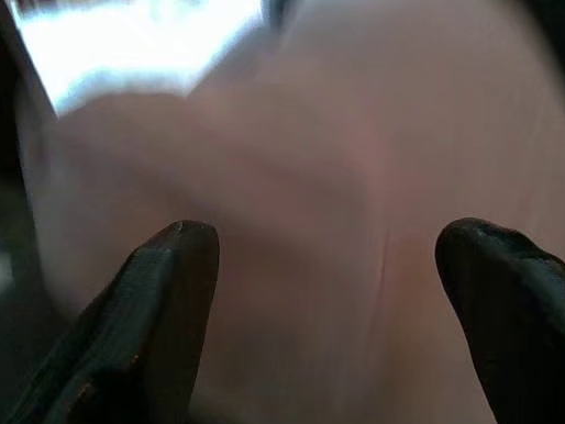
[request] How much distance separates the camera from pixel (131, 303)?
A: 0.03m
B: 0.07m
[reply] B
[request] Quick sanity check: pixel (466, 257) more than 0.2m out from the camera?
A: No
B: Yes
[reply] A
[request] Estimate, in the real 3D scene, the distance from pixel (533, 355) to pixel (466, 257).
A: 0.05m
B: 0.03m
C: 0.09m
[reply] B
[request] In this picture, how far from the camera is pixel (178, 229)?
A: 0.16m
B: 0.06m
C: 0.10m
[reply] C
[request] Distance, pixel (178, 229) to pixel (131, 303)?
A: 0.15m
B: 0.07m
C: 0.03m
D: 0.02m
[reply] C
[request] How far is pixel (157, 333) from me, looking through this camera?
A: 0.06m
B: 0.04m
[reply] A
